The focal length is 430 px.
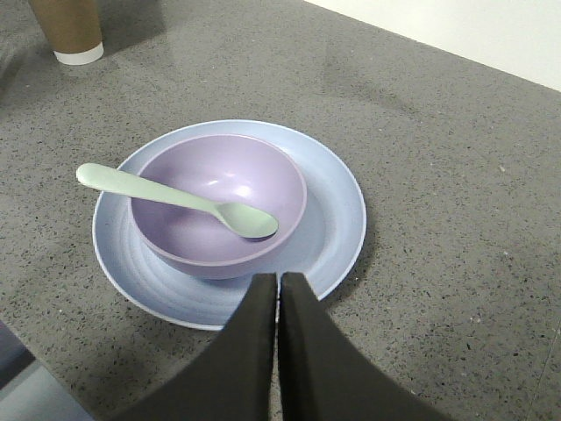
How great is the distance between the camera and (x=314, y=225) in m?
0.388

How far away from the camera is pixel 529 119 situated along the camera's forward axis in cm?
51.5

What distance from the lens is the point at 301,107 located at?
0.517 m

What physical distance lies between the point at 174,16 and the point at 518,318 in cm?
59.7

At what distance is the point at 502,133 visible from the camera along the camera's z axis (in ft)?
1.626

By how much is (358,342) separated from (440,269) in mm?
102

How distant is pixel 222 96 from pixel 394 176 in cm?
22.7

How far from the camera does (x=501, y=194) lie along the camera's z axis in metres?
0.433

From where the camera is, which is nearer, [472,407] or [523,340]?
[472,407]

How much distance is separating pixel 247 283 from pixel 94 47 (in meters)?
0.399

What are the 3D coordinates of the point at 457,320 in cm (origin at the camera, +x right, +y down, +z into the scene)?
(13.9, 9.5, 34.0)

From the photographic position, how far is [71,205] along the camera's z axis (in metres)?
0.405

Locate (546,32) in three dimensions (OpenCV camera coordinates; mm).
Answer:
(324, -202, 526)

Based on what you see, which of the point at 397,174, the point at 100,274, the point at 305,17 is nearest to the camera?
the point at 100,274

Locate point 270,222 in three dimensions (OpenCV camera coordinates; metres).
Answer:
(-0.007, 0.020, 0.370)

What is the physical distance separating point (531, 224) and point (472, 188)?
0.062 meters

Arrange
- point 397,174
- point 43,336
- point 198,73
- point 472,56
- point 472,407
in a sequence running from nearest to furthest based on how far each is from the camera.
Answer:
point 472,407 → point 43,336 → point 397,174 → point 198,73 → point 472,56

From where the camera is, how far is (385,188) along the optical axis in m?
0.433

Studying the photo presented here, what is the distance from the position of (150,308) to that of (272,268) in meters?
0.100

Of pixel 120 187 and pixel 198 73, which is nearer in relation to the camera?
pixel 120 187

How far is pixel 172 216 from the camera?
0.371m

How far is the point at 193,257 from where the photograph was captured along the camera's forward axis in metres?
0.353

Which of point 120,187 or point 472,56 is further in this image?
point 472,56
